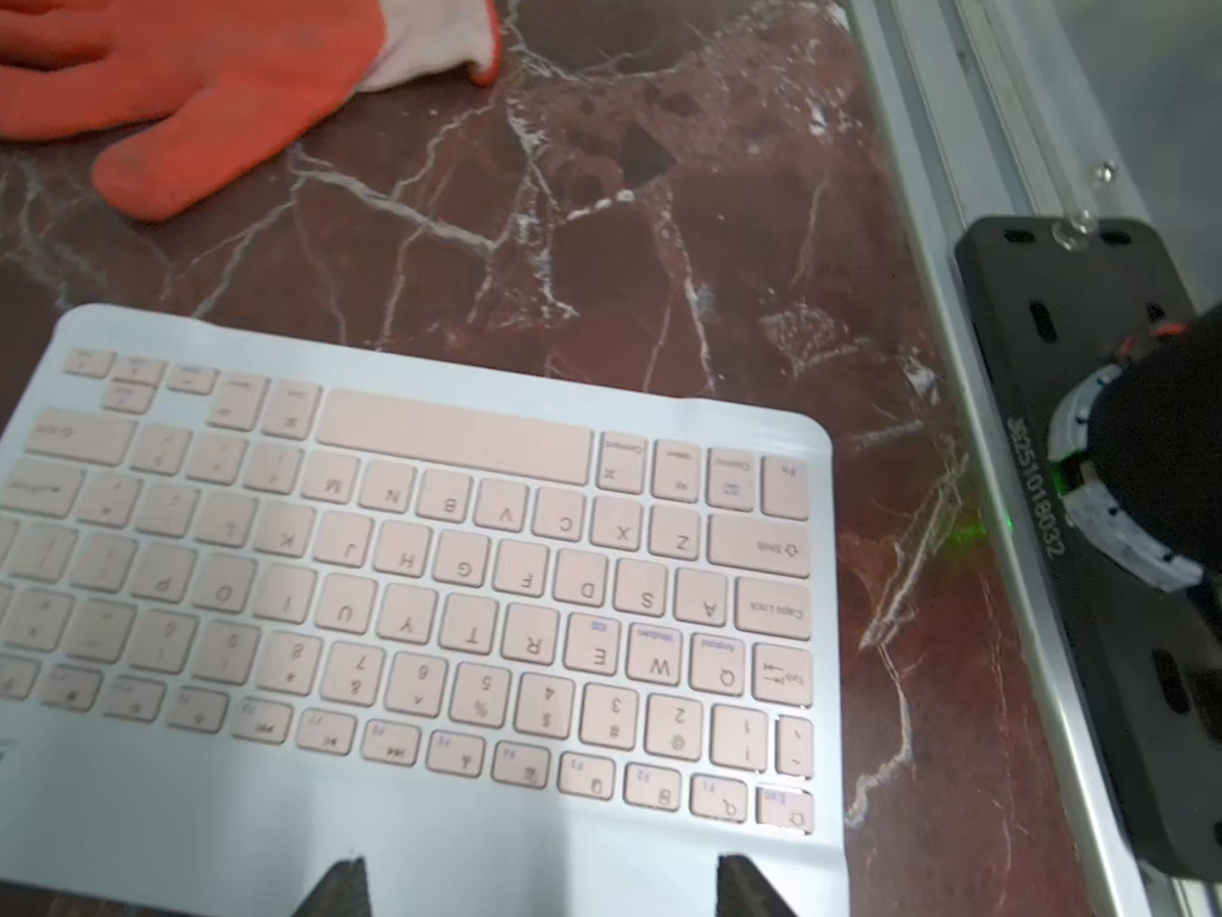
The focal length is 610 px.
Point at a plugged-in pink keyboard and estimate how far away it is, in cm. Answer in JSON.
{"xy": [399, 582], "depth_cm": 16.9}
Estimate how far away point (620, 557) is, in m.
0.17
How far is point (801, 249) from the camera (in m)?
0.22
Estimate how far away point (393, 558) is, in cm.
17.2
